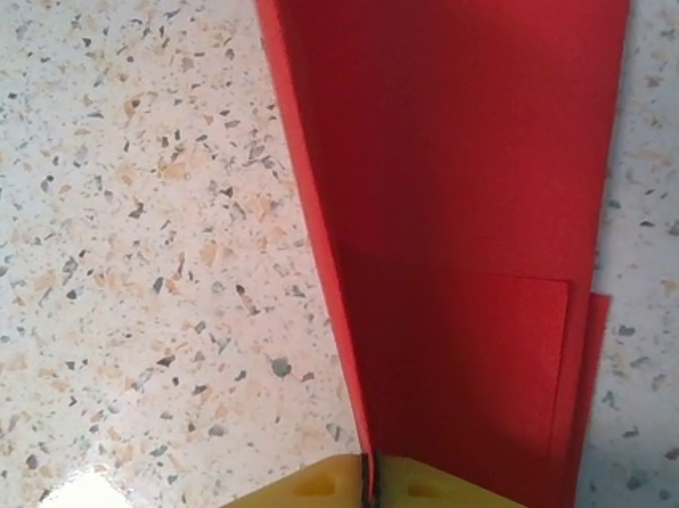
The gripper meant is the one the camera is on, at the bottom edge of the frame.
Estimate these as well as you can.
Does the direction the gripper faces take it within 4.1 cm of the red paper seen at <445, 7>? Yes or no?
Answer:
No.
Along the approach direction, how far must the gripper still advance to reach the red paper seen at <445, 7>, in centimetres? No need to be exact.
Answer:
6
